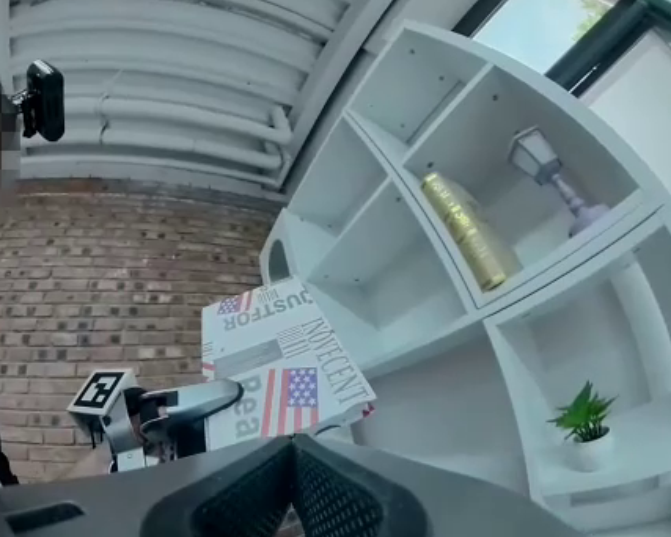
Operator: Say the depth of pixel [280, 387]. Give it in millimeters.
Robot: approximately 213 millimeters
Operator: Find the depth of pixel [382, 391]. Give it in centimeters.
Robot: approximately 78 centimeters
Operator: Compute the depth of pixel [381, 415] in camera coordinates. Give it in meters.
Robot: approximately 0.76 meters
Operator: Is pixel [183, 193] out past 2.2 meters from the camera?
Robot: nope
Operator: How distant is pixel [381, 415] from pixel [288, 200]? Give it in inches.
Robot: approximately 57 inches
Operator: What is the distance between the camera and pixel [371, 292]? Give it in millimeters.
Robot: approximately 827 millimeters
